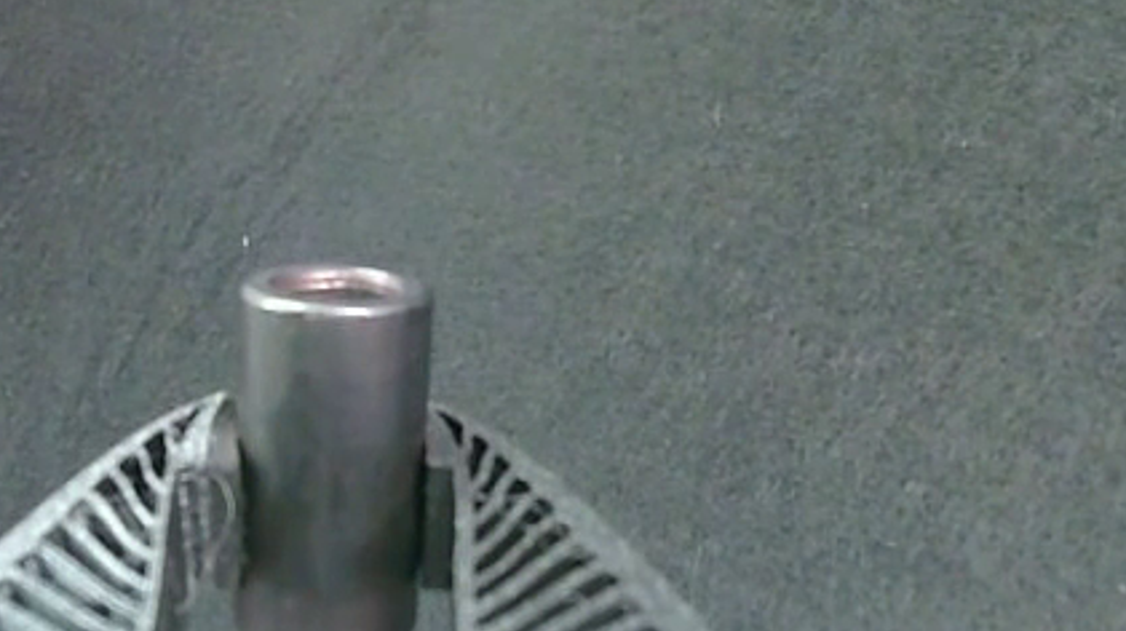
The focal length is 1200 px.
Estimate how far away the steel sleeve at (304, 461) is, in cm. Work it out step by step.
True span ≈ 1.9 cm
Edge pixels: (238, 455), (427, 474)
Span in pixels = √((427 − 238)² + (474 − 455)²) = 190 px
Distance from the camera = focal length × true span ÷ span in pixels = 1200 × 1.9 ÷ 190 = 12.0 cm
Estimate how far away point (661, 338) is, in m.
0.20
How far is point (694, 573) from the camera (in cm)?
18.1
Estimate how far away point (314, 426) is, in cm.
11.6
